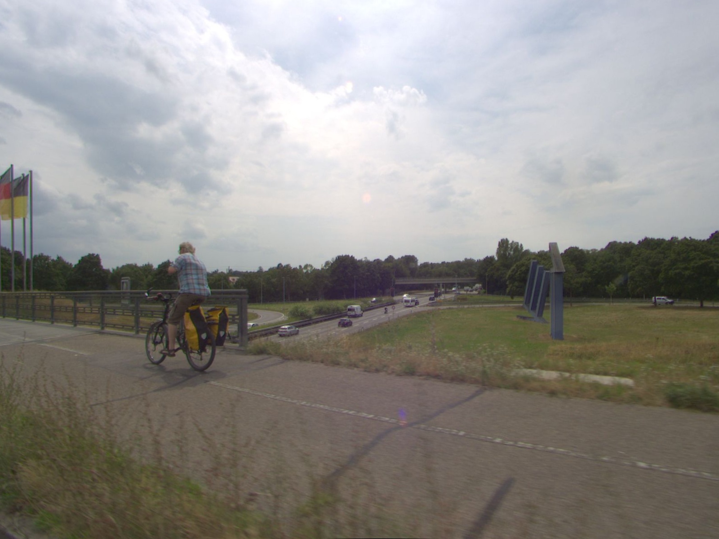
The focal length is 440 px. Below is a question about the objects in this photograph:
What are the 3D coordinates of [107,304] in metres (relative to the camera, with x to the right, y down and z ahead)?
(-6.95, 0.92, 12.51)

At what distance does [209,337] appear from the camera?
6267 mm

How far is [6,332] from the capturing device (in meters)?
13.0

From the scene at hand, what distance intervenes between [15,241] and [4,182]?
8.42 metres

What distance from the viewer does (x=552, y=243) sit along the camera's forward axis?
71147 millimetres

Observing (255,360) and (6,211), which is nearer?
(255,360)

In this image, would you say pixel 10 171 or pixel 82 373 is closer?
pixel 82 373

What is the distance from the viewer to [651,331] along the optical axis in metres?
63.5

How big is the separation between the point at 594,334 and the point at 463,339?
819 inches

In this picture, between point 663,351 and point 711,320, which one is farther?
point 711,320

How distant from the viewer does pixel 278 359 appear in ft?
24.4

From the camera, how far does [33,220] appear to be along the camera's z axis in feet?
239

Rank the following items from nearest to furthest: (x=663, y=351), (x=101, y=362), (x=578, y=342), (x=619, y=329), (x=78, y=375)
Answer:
(x=78, y=375), (x=101, y=362), (x=663, y=351), (x=578, y=342), (x=619, y=329)

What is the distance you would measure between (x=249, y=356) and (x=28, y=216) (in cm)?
8269

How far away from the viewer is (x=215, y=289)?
22.1ft

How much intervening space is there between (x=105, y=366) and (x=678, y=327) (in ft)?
252

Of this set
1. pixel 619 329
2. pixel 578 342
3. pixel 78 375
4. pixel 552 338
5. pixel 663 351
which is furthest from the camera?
pixel 619 329

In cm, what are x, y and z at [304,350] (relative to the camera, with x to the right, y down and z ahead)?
(-95, 134, 763)

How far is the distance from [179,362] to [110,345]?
10.4ft

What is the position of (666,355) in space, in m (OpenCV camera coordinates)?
(24.51, 6.61, 34.01)

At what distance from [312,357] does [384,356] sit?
4.45 ft

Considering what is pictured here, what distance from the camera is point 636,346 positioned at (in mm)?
46427

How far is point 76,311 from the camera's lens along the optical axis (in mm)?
14128
